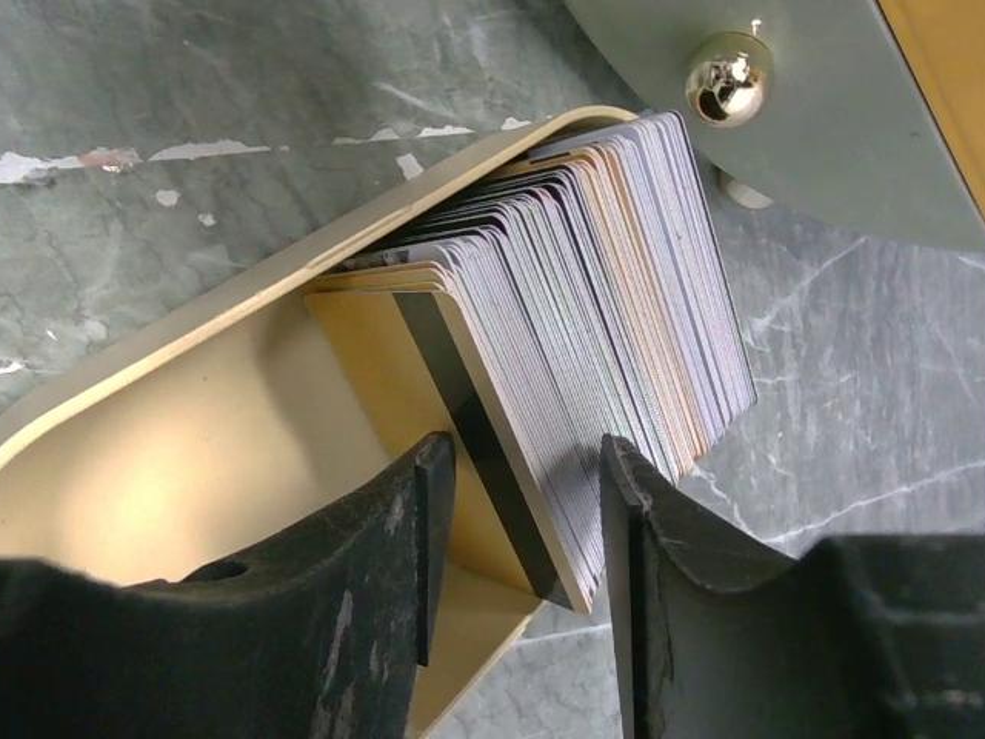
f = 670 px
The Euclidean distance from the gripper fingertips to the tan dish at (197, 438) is 7.3 cm.
